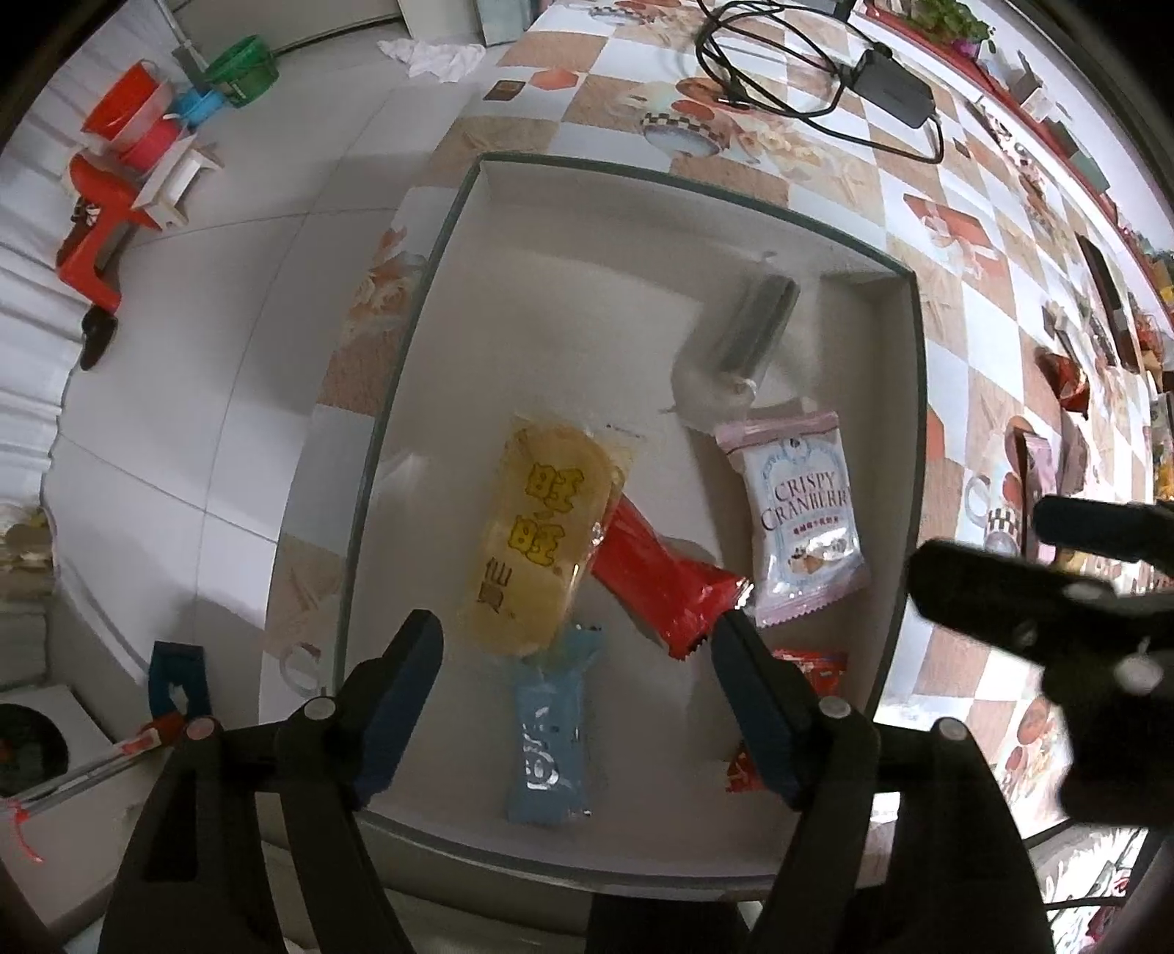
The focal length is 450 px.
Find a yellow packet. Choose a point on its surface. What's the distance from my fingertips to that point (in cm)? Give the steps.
Where the fingertips would meet: pixel (576, 618), depth ≈ 13.1 cm
Yellow packet: pixel (560, 485), depth ≈ 14.4 cm
Ahead = object depth − fingertip depth = 14.4 − 13.1 = 1.3 cm
Right of the fingertips ≈ -0.5 cm
Down from the fingertips ≈ -4.0 cm
Total distance = √(ahead² + right² + down²) = √(1.3² + (-0.5)² + (-4.0)²) = 4.2 cm
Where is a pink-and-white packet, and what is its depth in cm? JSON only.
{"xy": [808, 561], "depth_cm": 15.8}
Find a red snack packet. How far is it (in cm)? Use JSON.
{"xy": [679, 594], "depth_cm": 15.6}
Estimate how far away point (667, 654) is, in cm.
17.3
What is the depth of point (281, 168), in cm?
80.3
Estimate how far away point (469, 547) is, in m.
0.177
